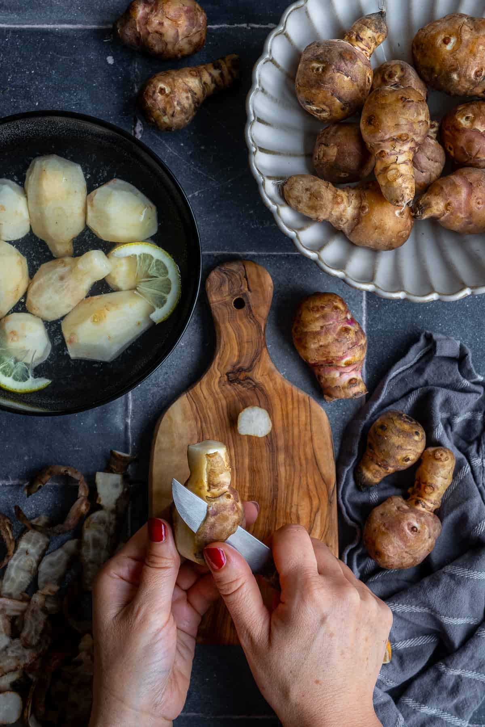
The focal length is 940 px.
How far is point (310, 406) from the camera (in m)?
0.65
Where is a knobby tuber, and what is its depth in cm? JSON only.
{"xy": [351, 211], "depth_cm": 59.5}
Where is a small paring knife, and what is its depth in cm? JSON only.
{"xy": [237, 538], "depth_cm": 58.2}
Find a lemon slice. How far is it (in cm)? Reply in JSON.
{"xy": [150, 276], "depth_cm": 62.1}
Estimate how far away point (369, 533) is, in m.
0.65
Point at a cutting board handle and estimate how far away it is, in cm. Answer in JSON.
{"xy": [239, 316], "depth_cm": 64.8}
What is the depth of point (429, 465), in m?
0.65
